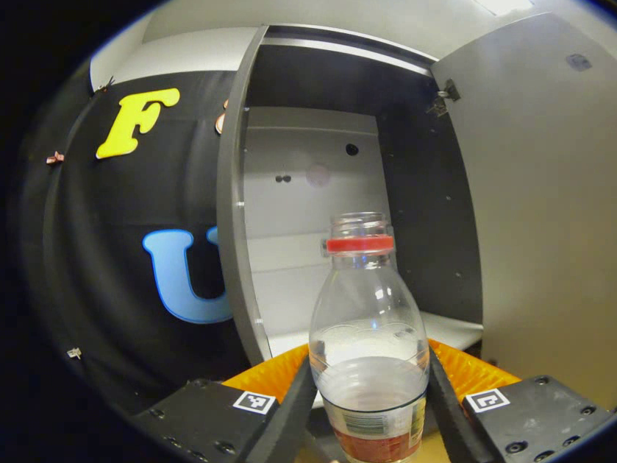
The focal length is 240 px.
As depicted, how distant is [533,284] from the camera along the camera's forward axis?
8.07 inches

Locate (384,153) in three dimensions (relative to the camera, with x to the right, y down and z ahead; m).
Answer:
(0.191, -0.237, 0.567)

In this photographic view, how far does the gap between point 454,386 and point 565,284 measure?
275 millimetres

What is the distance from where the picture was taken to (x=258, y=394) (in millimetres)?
75

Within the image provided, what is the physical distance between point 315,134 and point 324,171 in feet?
0.387

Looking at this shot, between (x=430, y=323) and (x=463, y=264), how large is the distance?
15.8 centimetres

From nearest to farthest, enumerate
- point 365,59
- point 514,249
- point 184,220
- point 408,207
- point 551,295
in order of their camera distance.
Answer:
point 551,295
point 514,249
point 365,59
point 408,207
point 184,220

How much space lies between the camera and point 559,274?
16.5 cm

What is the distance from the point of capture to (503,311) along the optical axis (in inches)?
10.01

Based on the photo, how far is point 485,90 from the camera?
231 mm

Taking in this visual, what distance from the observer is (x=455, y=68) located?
0.896 ft

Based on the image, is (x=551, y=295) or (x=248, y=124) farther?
(x=248, y=124)

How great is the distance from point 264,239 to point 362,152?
0.351 metres

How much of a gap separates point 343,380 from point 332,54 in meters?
0.481

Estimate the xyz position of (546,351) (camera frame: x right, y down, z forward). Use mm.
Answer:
(325, 211, 162)

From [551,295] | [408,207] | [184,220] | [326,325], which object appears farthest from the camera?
[184,220]

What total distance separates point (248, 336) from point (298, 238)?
0.329m

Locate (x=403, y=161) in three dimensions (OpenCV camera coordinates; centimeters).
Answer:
(21.4, -18.7, 49.2)

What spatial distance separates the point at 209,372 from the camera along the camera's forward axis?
542mm

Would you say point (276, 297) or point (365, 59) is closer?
point (365, 59)

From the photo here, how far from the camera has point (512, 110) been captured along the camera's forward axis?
0.200 metres

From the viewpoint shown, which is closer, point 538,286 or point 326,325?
point 326,325

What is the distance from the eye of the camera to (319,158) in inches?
21.52
